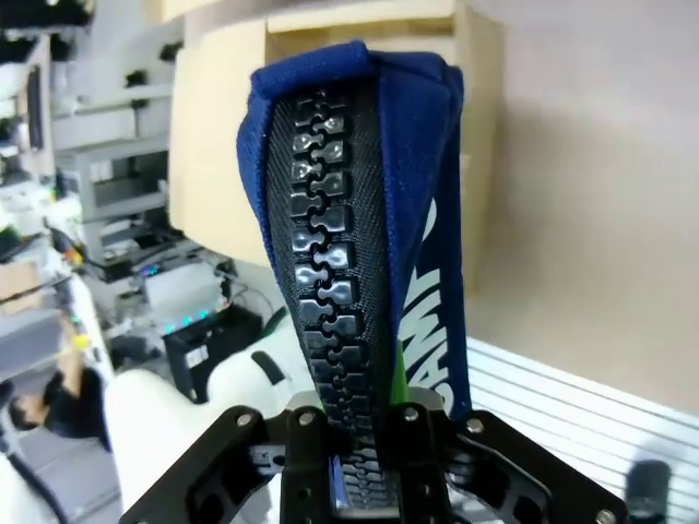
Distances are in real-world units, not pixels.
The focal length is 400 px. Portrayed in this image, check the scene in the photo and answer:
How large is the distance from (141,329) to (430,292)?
2187 mm

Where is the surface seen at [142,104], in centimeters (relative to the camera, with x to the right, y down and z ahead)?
(-136.7, -109.9, 223.2)

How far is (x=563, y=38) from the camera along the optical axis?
241 millimetres

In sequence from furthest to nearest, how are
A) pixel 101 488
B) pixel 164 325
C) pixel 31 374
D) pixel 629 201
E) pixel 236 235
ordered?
pixel 31 374
pixel 101 488
pixel 164 325
pixel 236 235
pixel 629 201

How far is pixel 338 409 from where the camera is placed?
0.101m

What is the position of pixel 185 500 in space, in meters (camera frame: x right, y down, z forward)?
(-0.040, 0.056, 0.081)

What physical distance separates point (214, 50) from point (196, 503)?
40.8cm

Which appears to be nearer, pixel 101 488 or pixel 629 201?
pixel 629 201

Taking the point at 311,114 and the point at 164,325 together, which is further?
the point at 164,325

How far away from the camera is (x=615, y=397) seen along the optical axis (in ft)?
1.393

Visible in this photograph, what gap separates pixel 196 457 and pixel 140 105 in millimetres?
2793

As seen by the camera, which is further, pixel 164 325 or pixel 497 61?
pixel 164 325

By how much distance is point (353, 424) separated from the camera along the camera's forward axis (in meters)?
0.101

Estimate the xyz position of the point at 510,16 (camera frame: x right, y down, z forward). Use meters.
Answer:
(0.131, -0.206, 0.259)

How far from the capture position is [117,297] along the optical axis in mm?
1967

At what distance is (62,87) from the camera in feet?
11.612

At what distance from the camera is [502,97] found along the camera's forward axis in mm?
287

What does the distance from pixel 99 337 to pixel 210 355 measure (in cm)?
60.9

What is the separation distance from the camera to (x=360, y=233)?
85 millimetres

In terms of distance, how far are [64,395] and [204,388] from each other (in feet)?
3.335

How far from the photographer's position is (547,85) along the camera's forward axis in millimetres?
263

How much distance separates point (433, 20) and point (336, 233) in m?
0.234

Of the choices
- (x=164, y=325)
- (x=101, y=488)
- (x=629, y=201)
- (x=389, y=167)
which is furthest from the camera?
(x=101, y=488)
